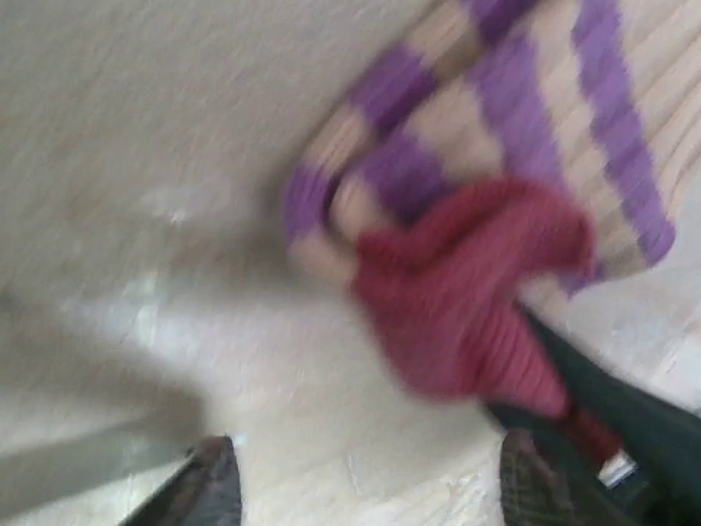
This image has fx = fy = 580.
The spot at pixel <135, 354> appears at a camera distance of 8.2 centimetres.
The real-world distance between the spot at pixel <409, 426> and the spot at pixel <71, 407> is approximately 8.6 centimetres.
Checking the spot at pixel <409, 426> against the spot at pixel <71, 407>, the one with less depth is the spot at pixel <71, 407>.
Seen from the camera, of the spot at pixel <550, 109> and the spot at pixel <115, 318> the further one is the spot at pixel <550, 109>.
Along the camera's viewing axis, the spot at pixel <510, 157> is 9.8 centimetres out.
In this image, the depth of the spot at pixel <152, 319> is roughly 8.1 centimetres.
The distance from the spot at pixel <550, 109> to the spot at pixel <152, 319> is 7.5 centimetres.
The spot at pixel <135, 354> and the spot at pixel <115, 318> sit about 0.8 centimetres from each other.
